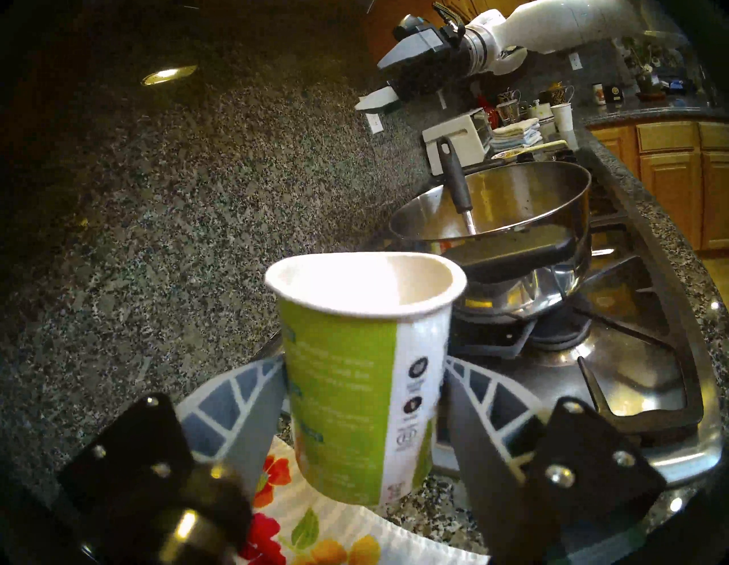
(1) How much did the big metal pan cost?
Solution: I can't tell from the photo.
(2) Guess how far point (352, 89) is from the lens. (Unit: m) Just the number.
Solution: 0.726
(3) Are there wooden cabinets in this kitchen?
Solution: Yes, on the right.
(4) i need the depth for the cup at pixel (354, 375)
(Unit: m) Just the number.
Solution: 0.081
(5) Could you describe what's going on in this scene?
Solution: A gripper is holding a green and white paper cup above a floral plate on a speckled stone counter. Beside it is a gas stove with a large shiny metal pan, and another robot arm reaches in from the top. Wooden cabinets and assorted kitchen items are in the background.
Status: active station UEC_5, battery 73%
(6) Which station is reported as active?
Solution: UEC_5
